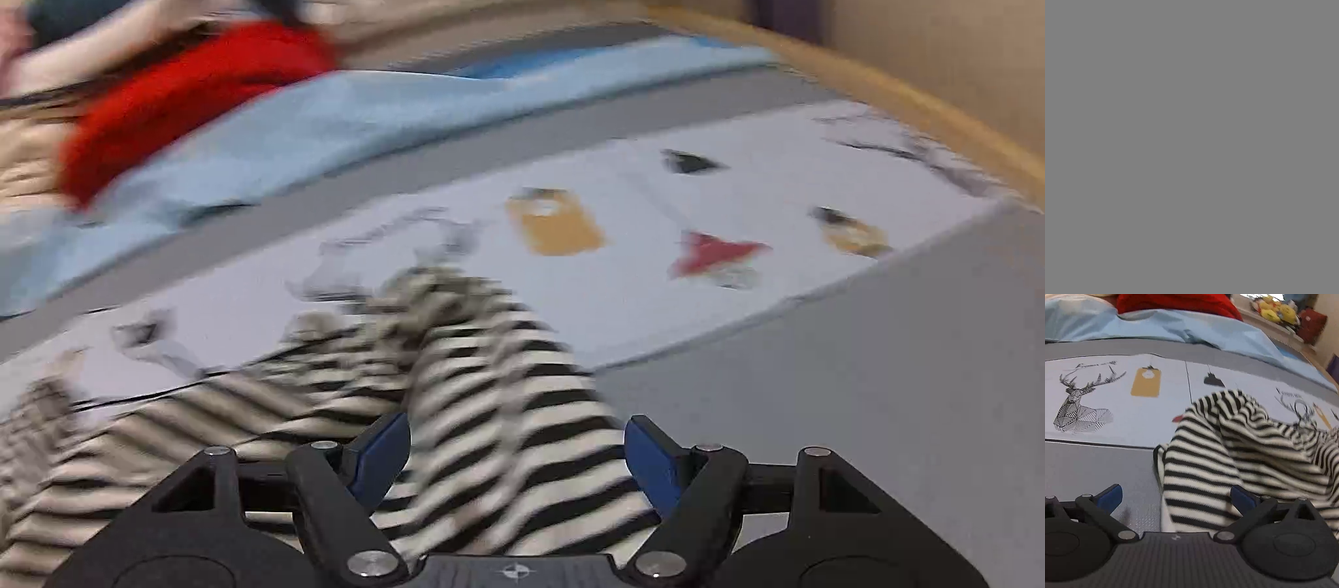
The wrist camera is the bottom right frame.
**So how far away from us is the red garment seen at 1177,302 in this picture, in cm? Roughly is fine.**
I'd say 50 cm.

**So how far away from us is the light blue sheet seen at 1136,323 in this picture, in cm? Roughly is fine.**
I'd say 53 cm.

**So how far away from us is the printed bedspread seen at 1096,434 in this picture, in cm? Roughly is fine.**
I'd say 25 cm.

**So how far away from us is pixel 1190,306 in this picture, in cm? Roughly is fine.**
I'd say 52 cm.

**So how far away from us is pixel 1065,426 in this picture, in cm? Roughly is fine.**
I'd say 24 cm.

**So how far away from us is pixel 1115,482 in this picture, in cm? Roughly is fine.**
I'd say 21 cm.

